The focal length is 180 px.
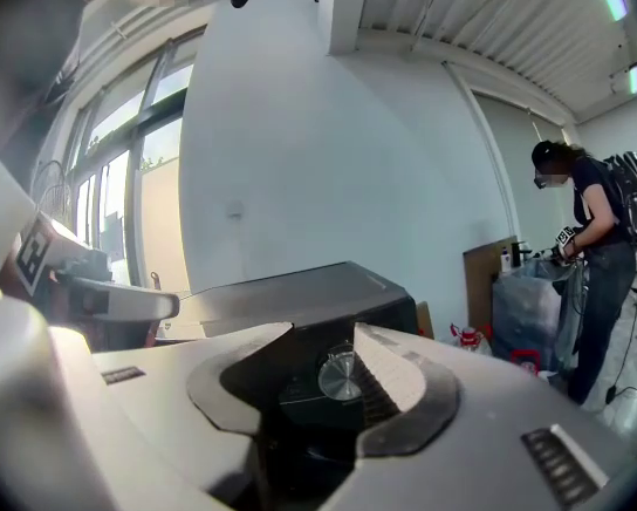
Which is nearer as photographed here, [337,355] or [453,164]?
[337,355]

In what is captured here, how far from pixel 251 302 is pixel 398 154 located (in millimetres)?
1121

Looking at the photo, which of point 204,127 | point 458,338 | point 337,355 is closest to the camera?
point 337,355

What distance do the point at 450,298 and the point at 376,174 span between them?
0.916 metres

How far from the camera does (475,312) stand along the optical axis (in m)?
0.964

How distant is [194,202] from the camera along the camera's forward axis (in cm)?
92.1

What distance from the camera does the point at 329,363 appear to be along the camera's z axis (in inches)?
6.86

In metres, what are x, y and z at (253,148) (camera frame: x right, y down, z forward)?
(-0.395, -0.632, 0.912)

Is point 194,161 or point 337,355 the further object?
point 194,161

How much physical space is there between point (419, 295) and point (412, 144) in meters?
0.961

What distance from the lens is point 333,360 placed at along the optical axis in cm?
17.5

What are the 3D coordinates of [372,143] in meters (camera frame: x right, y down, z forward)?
(0.331, -0.677, 0.923)

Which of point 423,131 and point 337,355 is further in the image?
point 423,131

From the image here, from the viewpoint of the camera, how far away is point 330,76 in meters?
0.892

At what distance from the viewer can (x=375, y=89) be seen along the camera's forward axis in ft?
2.962

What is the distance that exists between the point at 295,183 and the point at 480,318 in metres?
1.540

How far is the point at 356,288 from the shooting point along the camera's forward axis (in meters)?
0.307

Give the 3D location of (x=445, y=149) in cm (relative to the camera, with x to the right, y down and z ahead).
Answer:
(88.8, -72.2, 93.4)

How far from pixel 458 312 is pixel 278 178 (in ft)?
4.673

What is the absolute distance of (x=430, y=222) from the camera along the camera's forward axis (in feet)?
3.121

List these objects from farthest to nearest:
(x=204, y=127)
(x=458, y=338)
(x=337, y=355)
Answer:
1. (x=204, y=127)
2. (x=458, y=338)
3. (x=337, y=355)

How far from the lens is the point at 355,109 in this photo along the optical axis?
0.909 metres

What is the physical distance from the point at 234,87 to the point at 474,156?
187.3cm
